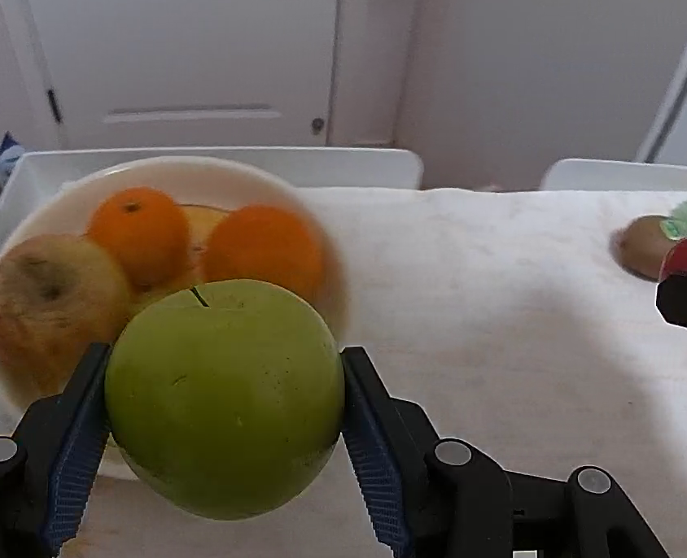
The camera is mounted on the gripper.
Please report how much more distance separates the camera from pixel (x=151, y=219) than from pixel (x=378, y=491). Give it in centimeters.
About 15.8 cm
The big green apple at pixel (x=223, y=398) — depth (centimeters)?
About 8.5 cm
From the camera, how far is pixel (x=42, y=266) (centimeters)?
About 19.3 cm
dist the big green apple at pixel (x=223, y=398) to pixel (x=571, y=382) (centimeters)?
About 25.0 cm
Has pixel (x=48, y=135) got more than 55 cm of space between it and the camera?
Yes
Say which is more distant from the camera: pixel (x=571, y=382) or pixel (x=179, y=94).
Pixel (x=179, y=94)
